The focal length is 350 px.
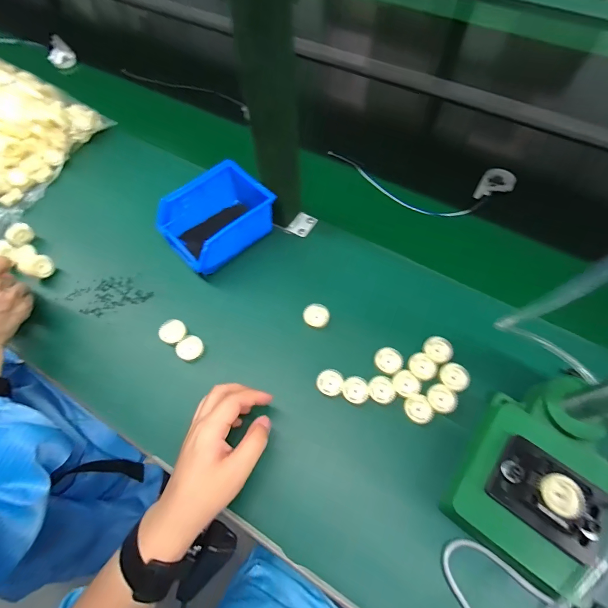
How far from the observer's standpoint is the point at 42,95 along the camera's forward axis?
61.5 centimetres

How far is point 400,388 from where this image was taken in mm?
410

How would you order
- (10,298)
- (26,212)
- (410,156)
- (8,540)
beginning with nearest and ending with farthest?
(8,540)
(10,298)
(26,212)
(410,156)

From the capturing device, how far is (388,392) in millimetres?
411

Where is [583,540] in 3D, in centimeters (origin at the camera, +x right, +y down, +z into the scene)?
(24.3, 20.6, 30.5)

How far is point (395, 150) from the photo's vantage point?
1168mm

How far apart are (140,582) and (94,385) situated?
0.257 metres

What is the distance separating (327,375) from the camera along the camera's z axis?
0.421m

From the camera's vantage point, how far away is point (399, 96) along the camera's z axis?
106.8cm

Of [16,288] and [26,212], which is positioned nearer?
[16,288]

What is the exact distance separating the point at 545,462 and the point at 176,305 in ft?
1.514

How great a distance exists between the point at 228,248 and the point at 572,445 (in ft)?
1.475

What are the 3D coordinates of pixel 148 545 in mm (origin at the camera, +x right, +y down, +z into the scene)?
(-133, 207, 301)

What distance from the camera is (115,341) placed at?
1.567 ft

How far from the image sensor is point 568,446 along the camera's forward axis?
0.348 meters

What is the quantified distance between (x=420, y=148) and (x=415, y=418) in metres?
1.046

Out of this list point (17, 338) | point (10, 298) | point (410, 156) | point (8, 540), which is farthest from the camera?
point (410, 156)

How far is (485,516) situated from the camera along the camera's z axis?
32.5 centimetres

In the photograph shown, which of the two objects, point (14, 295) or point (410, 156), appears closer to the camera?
point (14, 295)

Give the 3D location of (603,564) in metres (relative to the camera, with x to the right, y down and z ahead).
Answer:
(0.253, 0.220, 0.296)

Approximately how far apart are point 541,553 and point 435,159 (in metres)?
1.144

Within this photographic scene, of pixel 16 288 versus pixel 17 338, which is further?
pixel 17 338

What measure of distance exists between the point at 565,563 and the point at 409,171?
1144mm
